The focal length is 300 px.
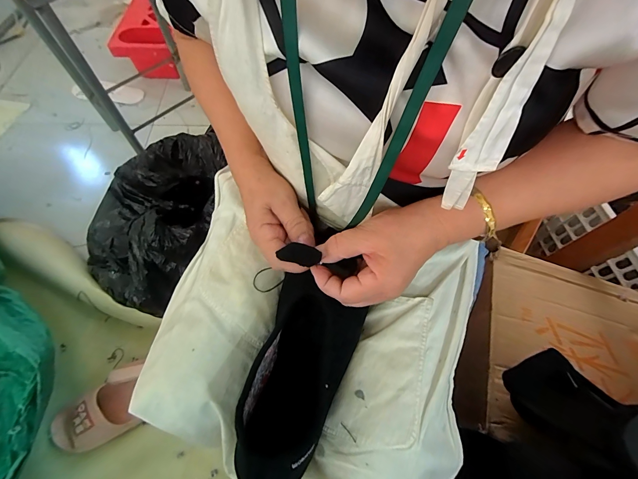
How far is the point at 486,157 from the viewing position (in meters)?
0.18

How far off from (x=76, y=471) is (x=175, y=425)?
541 mm

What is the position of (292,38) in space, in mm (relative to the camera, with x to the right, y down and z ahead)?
(-16, -120, 181)

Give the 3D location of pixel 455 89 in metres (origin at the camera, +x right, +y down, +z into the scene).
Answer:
(0.077, -0.084, 0.170)

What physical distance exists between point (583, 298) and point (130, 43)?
152.2 cm

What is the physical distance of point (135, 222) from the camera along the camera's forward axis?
0.59 m

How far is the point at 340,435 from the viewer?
0.923 feet

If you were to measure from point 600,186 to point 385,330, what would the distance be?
8.74 inches

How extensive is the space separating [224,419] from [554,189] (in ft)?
1.19

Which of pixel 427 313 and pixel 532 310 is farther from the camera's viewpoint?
pixel 532 310

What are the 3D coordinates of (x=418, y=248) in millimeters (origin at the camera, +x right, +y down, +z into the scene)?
(85, 8, 257)

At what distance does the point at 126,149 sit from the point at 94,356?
0.72m

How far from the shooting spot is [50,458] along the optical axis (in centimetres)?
60.5

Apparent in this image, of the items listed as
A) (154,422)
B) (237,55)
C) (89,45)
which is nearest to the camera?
(237,55)

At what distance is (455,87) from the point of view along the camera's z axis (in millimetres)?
169

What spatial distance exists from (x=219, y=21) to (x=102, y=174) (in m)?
1.03

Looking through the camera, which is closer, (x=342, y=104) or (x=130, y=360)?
(x=342, y=104)

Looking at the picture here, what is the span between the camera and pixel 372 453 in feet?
0.87

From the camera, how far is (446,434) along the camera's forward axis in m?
0.31

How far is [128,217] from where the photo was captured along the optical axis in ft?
2.26

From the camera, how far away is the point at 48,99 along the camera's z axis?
113.0cm

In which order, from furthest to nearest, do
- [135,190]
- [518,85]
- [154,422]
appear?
1. [135,190]
2. [154,422]
3. [518,85]

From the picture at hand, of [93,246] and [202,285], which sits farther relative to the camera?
[93,246]
